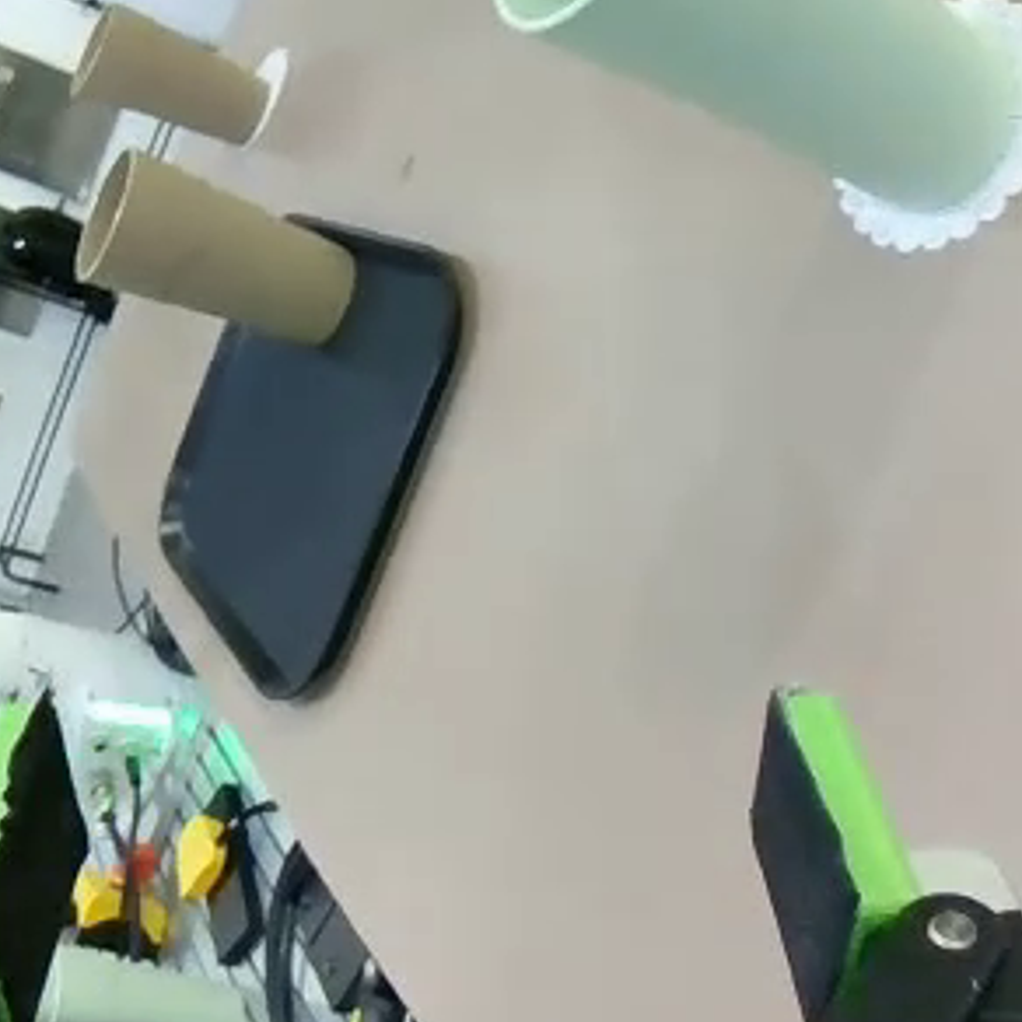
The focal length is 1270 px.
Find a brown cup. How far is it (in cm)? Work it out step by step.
Location: (180, 243)
Opposite edges: (204, 308), (236, 197)
Size in pixels = sqrt((236 - 204)^2 + (308 - 197)^2) = 116 px
Physical size: about 6.9 cm
Distance from the camera = focal length * physical size / size in pixels = 1270 * 6.9 / 116 = 75.5 cm
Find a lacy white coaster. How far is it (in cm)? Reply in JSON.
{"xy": [904, 229], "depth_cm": 40.5}
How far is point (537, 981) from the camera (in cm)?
43.9
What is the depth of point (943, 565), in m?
0.350
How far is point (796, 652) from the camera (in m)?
0.392
